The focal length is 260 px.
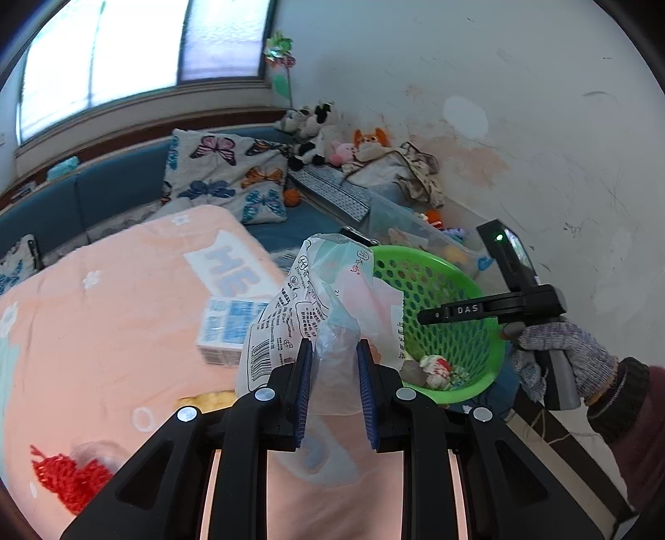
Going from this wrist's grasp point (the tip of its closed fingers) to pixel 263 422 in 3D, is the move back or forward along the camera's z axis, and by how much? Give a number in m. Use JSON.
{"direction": "back", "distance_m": 0.063}

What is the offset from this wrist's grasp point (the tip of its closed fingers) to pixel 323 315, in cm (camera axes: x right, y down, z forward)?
(-0.4, -1.8, 0.1)

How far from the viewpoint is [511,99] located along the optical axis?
1.676 ft

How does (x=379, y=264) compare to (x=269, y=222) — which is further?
(x=269, y=222)

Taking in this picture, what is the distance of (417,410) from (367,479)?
0.166 m

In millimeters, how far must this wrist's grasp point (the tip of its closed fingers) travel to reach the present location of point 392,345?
35

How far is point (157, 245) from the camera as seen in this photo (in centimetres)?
36.5

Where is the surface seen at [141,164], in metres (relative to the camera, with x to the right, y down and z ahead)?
(-0.827, -0.517, 0.798)

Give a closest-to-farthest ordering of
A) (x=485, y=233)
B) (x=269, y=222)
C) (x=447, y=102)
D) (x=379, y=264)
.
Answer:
(x=485, y=233) → (x=379, y=264) → (x=447, y=102) → (x=269, y=222)

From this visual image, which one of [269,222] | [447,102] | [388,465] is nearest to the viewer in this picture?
[388,465]

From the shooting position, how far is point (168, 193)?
0.892 metres

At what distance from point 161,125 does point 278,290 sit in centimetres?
133.1

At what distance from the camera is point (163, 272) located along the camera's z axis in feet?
1.056

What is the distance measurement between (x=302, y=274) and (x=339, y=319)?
4.9 cm

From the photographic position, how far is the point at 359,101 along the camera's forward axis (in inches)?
39.49

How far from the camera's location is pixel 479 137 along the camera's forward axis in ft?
2.233

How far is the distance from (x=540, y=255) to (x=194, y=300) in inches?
37.90

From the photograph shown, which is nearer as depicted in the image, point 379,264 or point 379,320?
point 379,320

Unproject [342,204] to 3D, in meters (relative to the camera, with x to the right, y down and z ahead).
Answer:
(0.046, -0.319, 1.018)

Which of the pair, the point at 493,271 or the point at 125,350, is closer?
the point at 125,350

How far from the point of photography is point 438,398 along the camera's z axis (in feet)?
0.747

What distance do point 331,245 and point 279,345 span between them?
0.080m

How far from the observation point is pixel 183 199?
0.887 meters

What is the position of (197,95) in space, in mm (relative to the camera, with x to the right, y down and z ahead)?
(-928, -1292, 1230)

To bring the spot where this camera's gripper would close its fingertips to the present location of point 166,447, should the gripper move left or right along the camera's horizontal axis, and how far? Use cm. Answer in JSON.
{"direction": "left", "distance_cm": 4.6}

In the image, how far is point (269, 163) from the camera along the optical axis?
42.97 inches

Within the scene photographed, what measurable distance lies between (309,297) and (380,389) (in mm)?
74
